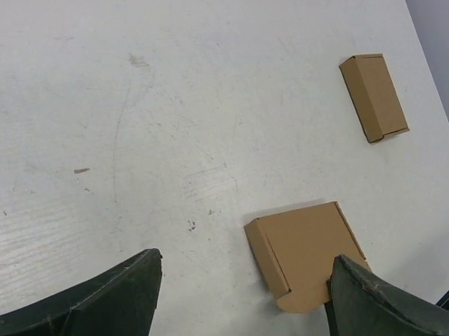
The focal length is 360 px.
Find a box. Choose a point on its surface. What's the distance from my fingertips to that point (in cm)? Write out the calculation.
Where the fingertips would meet: at (244, 260), depth ≈ 14.9 cm
Box: at (366, 74), depth ≈ 53.3 cm
Forward = object depth − fingertip depth = 53.3 − 14.9 = 38.4 cm
Right of the fingertips ≈ 16.9 cm
Down from the fingertips ≈ -23.5 cm
Distance = √(forward² + right² + down²) = √(38.4² + 16.9² + (-23.5)²) = 48.1 cm
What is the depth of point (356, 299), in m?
0.109
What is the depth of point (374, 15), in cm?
63.2
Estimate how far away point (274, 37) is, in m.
0.473
